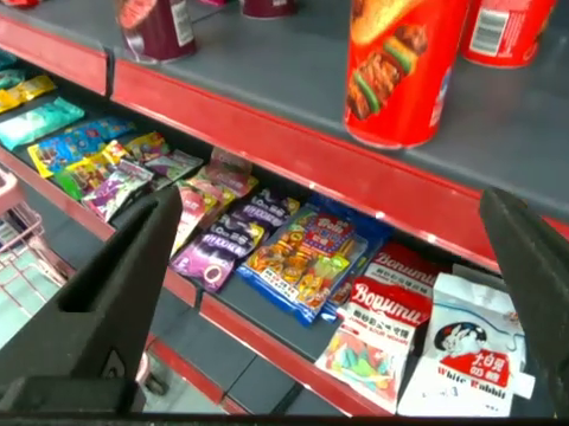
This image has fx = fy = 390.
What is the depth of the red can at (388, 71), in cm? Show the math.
Real span ≈ 5.8 cm
Edge pixels: (346, 69), (448, 76)
Span in pixels = sqrt((448 - 346)^2 + (76 - 69)^2) = 102 px
Distance = focal length * real span / span in pixels = 390 * 5.8 / 102 = 22.2 cm
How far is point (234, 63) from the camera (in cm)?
35.2
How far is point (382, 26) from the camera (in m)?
0.202
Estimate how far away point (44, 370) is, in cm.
6.7
